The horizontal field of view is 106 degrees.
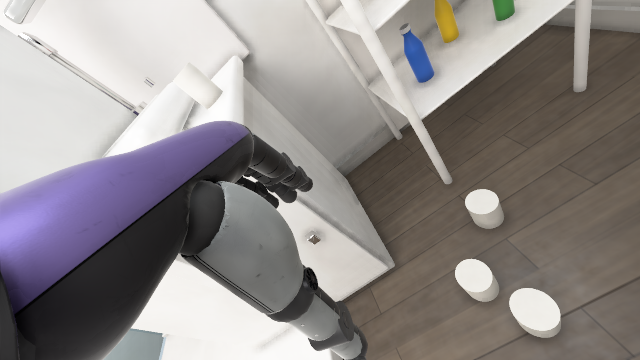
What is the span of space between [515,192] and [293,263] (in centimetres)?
106.8

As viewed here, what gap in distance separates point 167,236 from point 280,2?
114.7cm

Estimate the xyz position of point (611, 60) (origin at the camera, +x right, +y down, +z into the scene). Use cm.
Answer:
(114.4, -46.9, 95.5)

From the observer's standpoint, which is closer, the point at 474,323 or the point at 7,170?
the point at 7,170

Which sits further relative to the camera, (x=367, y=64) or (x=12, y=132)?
(x=367, y=64)

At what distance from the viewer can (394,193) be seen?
1246mm

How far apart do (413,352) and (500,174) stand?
0.750 metres

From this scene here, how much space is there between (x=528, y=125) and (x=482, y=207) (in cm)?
48.1

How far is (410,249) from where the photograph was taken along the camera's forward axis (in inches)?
40.85

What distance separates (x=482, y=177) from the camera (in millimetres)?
1016

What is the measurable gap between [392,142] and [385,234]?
1.916 feet

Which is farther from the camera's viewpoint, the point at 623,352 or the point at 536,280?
the point at 536,280

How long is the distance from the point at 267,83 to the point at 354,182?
73.1 centimetres

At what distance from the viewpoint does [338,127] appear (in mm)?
1369

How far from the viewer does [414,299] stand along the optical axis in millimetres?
924

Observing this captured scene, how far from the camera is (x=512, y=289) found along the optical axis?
768 millimetres

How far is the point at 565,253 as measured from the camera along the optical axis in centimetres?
73.9

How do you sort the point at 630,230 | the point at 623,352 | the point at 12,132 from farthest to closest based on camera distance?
the point at 630,230, the point at 623,352, the point at 12,132

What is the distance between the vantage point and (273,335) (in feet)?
3.592

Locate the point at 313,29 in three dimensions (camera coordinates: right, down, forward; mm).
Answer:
(-28, -654, 1057)

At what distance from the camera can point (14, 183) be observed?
453 mm

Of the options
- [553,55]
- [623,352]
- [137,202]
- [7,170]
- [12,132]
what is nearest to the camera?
[137,202]

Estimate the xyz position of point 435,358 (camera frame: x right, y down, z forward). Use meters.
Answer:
(0.376, 0.582, 0.792)
